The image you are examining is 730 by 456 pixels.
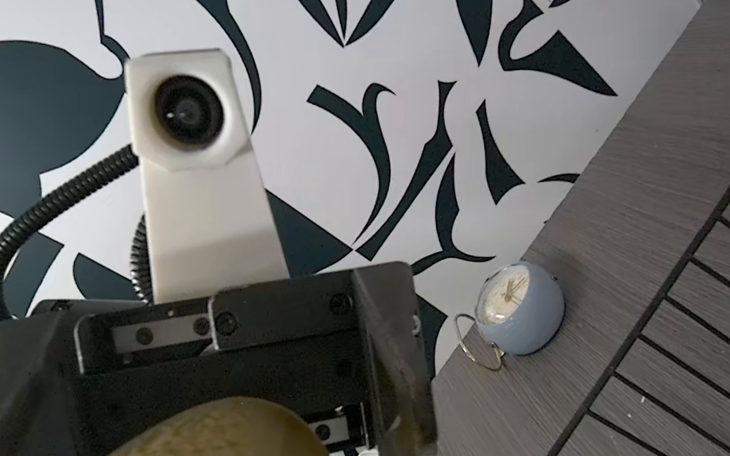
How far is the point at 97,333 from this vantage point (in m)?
0.180

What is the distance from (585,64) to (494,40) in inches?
4.78

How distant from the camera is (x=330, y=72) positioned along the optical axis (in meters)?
0.603

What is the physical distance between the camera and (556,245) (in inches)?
22.95

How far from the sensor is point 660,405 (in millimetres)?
380

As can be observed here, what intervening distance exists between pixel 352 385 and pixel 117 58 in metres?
0.483

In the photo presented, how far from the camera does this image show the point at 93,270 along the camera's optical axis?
593mm

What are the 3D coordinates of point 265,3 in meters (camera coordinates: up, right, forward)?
(0.206, -0.100, 0.573)

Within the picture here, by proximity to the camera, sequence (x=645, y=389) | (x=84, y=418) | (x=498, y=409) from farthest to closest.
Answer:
(x=498, y=409) → (x=645, y=389) → (x=84, y=418)

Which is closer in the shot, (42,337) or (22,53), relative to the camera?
(42,337)

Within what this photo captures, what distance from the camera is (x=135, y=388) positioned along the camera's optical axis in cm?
17.6

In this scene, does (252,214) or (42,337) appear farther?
(252,214)

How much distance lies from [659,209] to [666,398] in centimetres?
17.8

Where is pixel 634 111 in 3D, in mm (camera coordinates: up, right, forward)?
(114, 293, 595)

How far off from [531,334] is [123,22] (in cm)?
48.5

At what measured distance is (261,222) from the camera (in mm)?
192

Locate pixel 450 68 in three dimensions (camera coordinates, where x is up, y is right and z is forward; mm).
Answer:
(164, 96, 630)

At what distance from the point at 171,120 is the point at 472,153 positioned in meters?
0.526

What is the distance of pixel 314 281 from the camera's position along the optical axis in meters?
0.182

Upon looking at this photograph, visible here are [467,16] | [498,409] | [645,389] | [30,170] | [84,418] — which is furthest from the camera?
[467,16]

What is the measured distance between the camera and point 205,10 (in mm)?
562

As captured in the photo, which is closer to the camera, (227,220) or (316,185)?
(227,220)

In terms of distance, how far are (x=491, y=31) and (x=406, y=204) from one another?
203 mm
